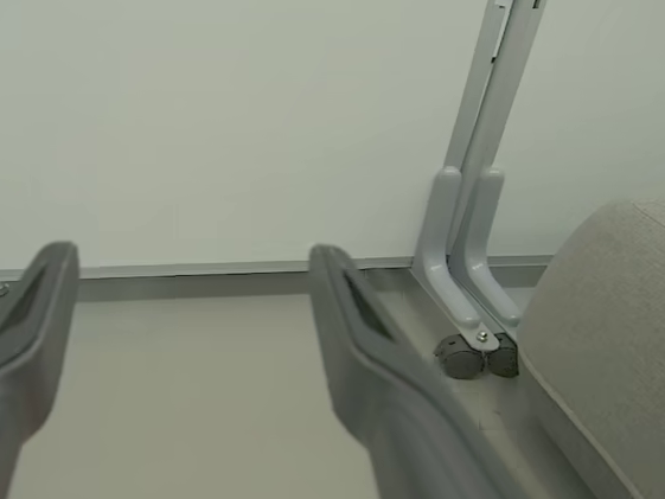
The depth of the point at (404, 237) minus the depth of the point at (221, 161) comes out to 17.7cm.
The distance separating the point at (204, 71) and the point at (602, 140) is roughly 61.5cm.
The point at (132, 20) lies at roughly 64.8cm from the camera.
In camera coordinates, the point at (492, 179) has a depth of 93.9cm.
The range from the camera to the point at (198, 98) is 72.8cm.
